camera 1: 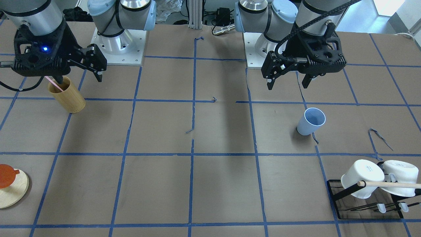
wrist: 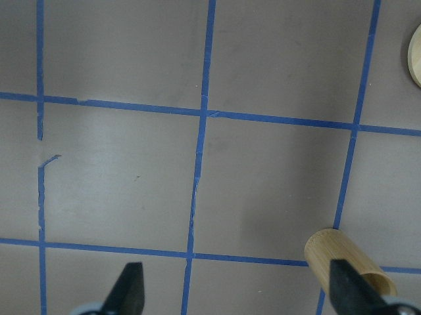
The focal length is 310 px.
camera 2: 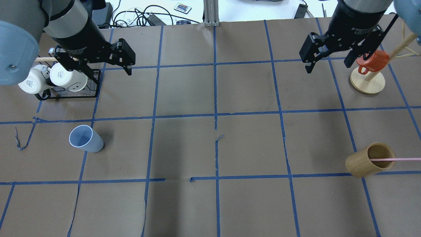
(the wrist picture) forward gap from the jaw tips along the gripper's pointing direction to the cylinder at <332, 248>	0.285m
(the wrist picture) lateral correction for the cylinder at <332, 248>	0.166m right
